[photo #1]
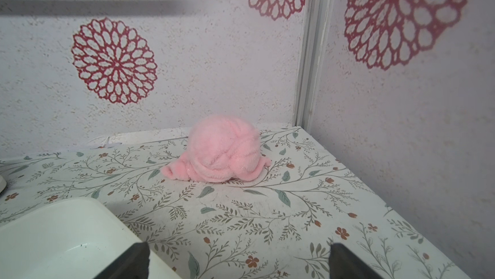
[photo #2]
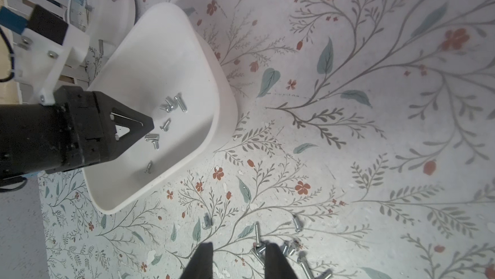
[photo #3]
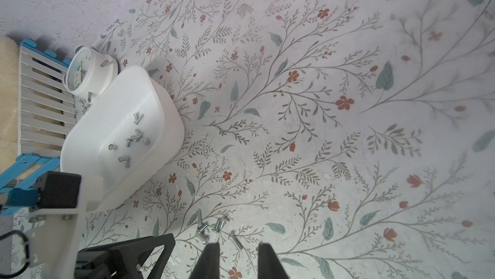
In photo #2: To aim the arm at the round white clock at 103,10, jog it eight inches to the left and five inches up.
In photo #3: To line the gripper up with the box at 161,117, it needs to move four inches to the left.
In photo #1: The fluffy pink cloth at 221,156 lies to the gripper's left.
